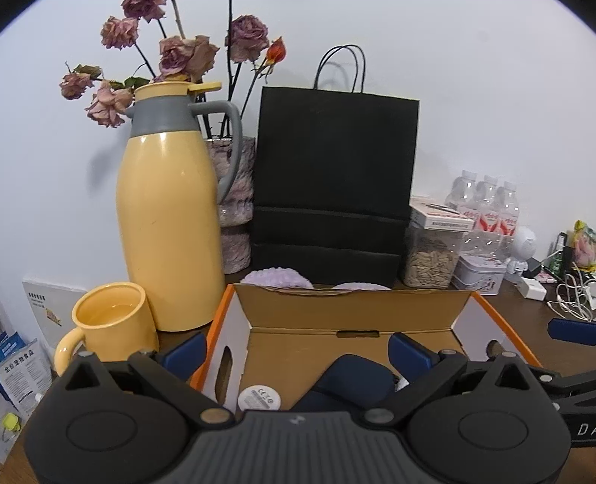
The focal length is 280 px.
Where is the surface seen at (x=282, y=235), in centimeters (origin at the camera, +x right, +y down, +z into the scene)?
(-2.5, -1.1, 46.2)

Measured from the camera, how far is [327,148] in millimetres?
414

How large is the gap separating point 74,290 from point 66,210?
0.839 ft

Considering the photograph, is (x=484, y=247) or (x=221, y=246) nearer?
(x=221, y=246)

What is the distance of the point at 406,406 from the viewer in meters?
0.058

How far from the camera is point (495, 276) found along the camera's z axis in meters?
0.441

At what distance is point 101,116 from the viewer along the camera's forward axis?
0.276 metres

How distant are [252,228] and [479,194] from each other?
1.542 feet

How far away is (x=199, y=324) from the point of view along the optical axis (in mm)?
337

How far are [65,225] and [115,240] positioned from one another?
0.204 m

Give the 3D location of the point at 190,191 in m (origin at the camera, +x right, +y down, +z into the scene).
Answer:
(-0.120, -0.059, 0.294)

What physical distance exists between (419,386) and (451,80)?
605 millimetres

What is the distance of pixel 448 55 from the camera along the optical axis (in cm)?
42.1

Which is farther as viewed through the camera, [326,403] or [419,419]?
[326,403]

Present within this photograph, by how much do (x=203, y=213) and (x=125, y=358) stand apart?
0.189 m

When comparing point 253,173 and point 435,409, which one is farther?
point 253,173

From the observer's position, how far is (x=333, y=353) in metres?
0.313

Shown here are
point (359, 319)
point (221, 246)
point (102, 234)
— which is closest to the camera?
point (359, 319)

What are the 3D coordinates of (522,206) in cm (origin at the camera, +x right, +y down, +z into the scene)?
(55.2, -10.3, 51.9)

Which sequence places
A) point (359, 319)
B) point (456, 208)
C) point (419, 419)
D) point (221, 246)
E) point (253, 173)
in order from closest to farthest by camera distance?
point (419, 419)
point (359, 319)
point (221, 246)
point (253, 173)
point (456, 208)

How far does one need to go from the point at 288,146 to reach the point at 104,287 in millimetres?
329

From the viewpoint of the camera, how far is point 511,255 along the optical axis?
1.735 feet

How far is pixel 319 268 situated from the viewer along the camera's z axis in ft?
1.554
